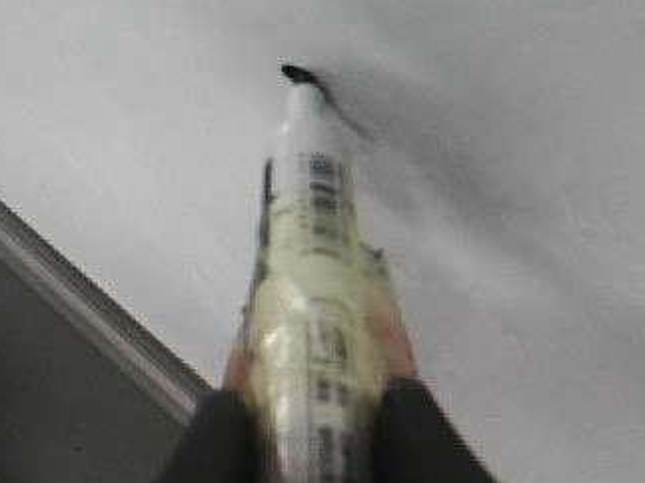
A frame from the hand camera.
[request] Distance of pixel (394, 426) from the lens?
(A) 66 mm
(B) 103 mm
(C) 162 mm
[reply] (B) 103 mm
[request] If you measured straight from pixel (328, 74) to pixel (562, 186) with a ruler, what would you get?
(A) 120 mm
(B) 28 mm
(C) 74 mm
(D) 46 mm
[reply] (D) 46 mm
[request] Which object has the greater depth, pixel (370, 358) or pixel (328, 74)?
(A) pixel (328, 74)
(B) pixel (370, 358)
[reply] (A) pixel (328, 74)
